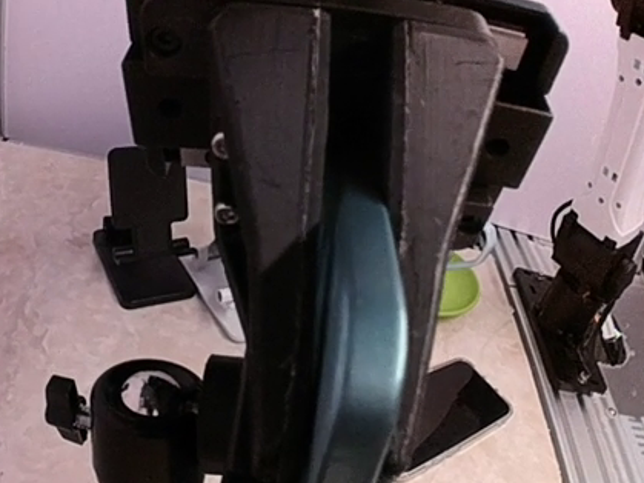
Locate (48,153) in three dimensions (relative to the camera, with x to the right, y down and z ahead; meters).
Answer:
(-0.347, -0.118, 0.629)

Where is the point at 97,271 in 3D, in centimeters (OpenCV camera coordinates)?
(-20.6, 2.6, 46.9)

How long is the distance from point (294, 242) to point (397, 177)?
1.9cm

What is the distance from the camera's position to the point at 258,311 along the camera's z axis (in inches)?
3.02

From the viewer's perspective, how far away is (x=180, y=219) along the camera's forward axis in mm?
458

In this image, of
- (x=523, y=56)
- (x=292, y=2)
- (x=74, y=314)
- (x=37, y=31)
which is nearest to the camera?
(x=292, y=2)

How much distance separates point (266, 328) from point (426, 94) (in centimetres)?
4.8

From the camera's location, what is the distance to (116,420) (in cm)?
10.0

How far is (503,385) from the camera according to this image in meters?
0.48

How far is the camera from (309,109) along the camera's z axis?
0.09 meters

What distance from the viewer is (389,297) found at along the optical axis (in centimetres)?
6.1

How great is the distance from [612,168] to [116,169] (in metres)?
0.42

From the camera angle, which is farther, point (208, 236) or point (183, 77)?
point (208, 236)

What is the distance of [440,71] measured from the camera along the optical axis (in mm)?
92

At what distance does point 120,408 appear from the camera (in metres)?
0.10

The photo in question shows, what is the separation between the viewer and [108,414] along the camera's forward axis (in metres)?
0.10

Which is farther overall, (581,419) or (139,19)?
(581,419)

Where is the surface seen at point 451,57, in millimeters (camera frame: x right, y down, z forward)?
(24, -33, 94)

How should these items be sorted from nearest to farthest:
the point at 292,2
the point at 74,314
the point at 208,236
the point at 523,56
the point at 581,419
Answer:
the point at 292,2 → the point at 523,56 → the point at 74,314 → the point at 581,419 → the point at 208,236

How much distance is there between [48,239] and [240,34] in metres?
0.47

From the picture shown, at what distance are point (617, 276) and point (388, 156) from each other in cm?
48.5

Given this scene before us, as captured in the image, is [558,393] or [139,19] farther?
[558,393]

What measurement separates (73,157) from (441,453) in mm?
546
